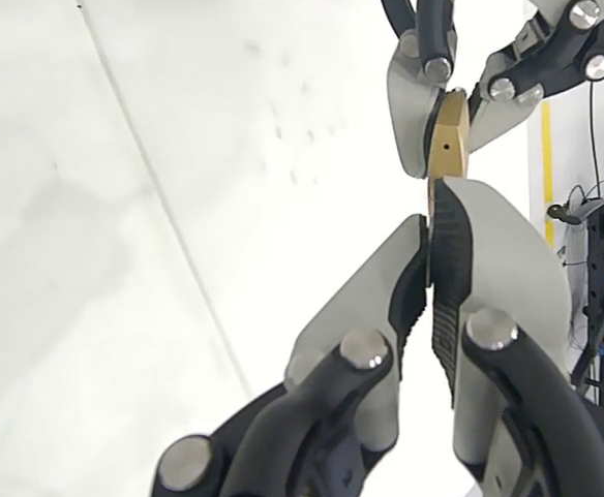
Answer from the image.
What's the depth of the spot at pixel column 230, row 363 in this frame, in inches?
12.7 in
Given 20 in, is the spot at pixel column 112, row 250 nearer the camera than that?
yes
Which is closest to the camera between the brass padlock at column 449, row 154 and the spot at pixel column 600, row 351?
the brass padlock at column 449, row 154
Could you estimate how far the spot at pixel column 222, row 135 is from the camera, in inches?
11.2 in
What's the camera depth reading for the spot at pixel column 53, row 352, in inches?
10.3 in
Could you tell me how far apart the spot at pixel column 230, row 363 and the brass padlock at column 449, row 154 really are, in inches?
8.6 in
